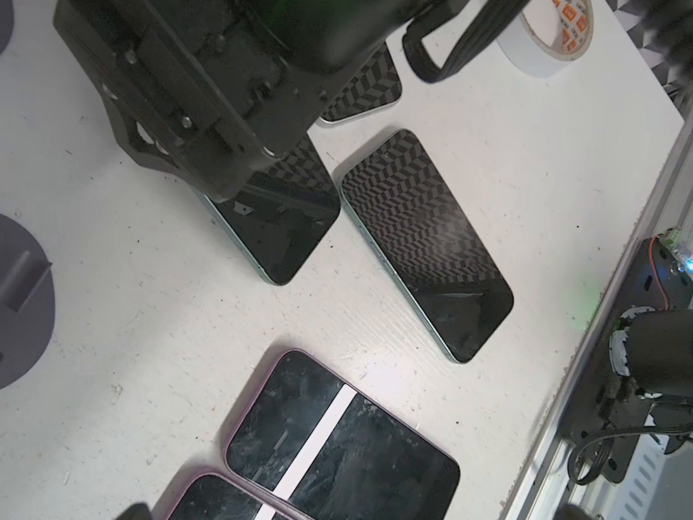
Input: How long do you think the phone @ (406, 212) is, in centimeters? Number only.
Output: 14.4
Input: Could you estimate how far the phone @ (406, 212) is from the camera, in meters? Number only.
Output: 0.283
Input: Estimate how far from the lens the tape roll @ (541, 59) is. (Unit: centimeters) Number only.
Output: 33.3
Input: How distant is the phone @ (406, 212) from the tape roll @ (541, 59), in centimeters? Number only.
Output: 17.0
